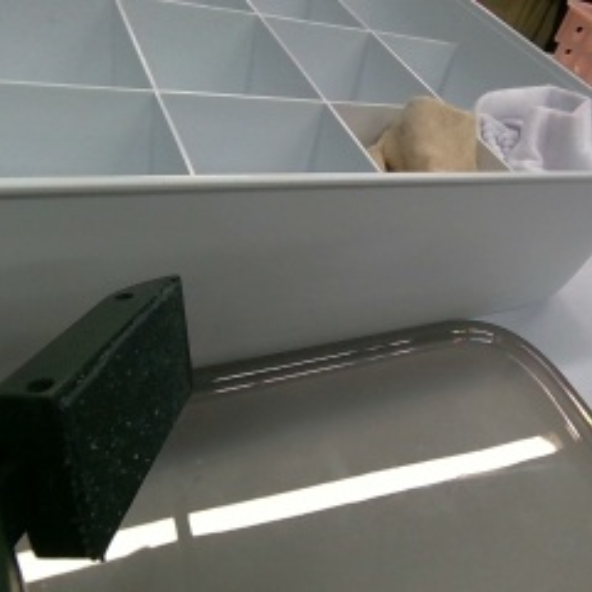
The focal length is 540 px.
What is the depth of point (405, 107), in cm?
21.0
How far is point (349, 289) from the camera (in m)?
0.17
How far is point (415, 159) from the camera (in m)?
0.20
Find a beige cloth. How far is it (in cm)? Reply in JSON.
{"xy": [427, 141], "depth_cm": 20.5}
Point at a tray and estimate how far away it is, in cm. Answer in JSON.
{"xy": [395, 462], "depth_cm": 16.4}
